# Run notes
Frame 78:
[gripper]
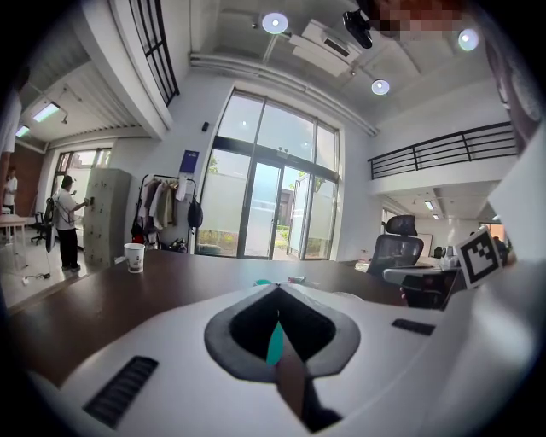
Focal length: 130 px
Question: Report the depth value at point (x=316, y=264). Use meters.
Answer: 0.77

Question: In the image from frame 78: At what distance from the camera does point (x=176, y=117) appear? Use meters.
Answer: 1.83

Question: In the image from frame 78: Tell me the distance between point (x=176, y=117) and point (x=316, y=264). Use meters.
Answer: 3.50

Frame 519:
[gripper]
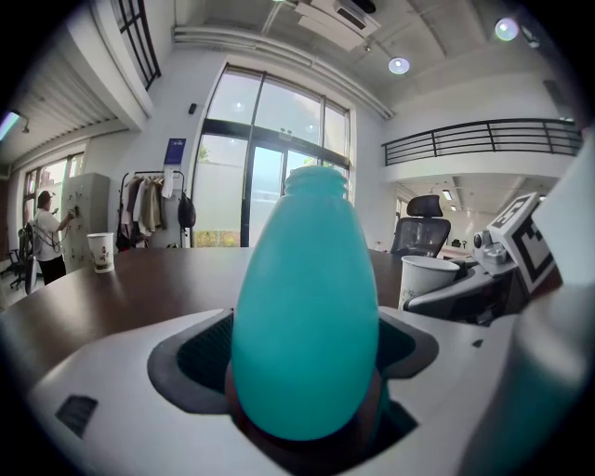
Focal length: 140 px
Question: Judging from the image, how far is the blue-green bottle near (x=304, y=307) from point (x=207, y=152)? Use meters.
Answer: 2.94

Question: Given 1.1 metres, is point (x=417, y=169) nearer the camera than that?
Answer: no

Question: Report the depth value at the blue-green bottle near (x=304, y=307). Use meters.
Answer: 0.06

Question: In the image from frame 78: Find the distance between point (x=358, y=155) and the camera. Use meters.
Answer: 3.35

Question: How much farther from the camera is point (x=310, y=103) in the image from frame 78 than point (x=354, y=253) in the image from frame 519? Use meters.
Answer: 2.71

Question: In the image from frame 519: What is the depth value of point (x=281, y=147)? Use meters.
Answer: 2.49

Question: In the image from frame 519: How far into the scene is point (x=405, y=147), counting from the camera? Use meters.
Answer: 2.90

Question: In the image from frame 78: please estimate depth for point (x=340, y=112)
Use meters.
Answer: 2.89

